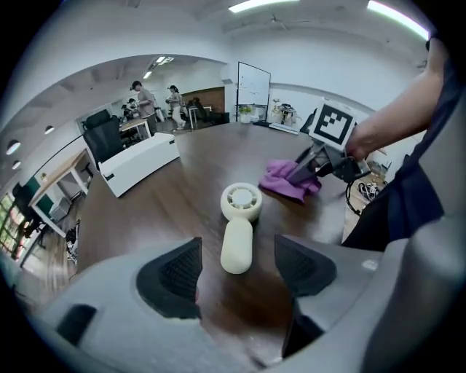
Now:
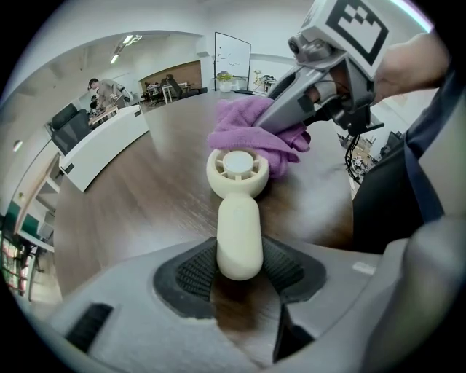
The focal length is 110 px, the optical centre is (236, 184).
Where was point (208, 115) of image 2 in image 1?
[229, 148]
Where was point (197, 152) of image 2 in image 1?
[218, 183]
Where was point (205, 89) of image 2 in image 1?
[228, 114]
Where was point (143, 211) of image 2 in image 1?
[174, 223]
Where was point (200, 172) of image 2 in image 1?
[219, 200]
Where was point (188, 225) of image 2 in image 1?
[207, 238]
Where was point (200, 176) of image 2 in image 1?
[219, 203]
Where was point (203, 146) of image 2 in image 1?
[223, 178]
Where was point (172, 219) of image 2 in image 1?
[196, 232]
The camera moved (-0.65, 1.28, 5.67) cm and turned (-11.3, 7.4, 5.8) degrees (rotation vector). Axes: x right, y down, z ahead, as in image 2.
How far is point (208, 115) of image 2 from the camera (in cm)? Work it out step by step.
In image 1: (229, 148)
Lens distortion: too large to triangulate
Depth ~ 32.1 cm
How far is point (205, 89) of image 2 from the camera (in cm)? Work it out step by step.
In image 1: (228, 114)
Lens distortion: too large to triangulate
Depth ~ 272.9 cm
